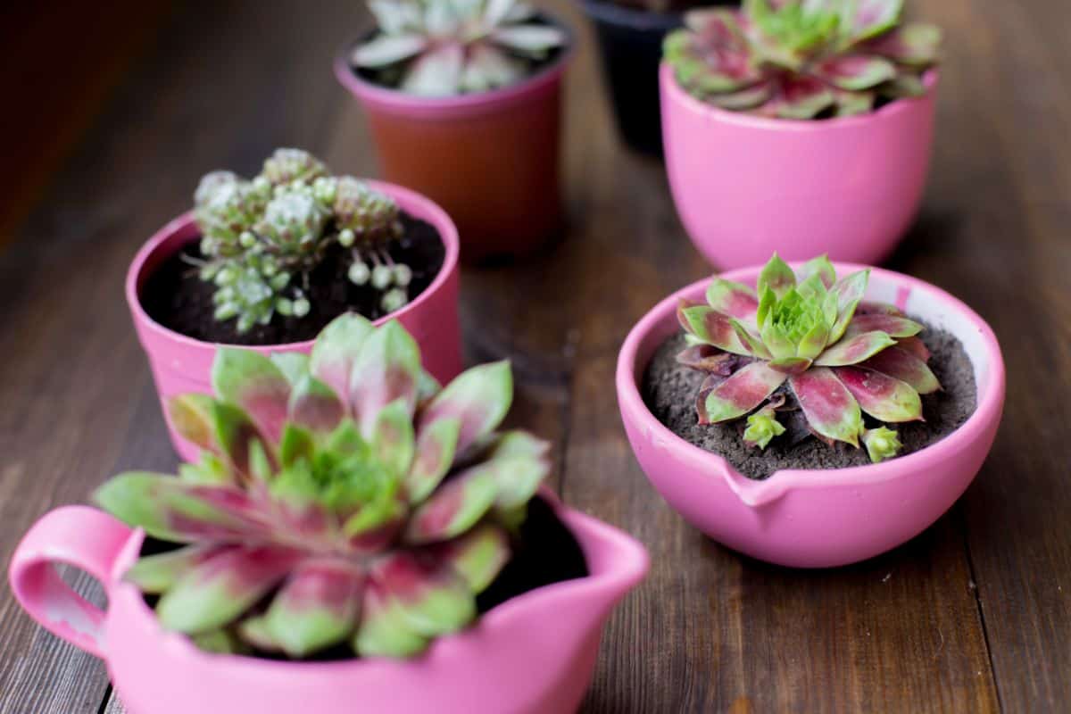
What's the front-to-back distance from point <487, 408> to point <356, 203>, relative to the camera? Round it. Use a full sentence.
Along the optical axis, point <356, 203> is offset behind point <487, 408> by 12 centimeters.

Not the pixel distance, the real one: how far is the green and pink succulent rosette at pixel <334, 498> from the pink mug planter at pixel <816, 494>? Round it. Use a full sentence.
Going straight from the green and pink succulent rosette at pixel <334, 498> to the pink mug planter at pixel <816, 494> covers 12 centimeters.

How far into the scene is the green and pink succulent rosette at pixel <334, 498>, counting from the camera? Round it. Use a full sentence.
From the viewpoint of this photo, the green and pink succulent rosette at pixel <334, 498> is 35 centimeters away.

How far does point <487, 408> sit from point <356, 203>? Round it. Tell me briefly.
distance from point <356, 203> to point <487, 408> is roughly 14 centimeters

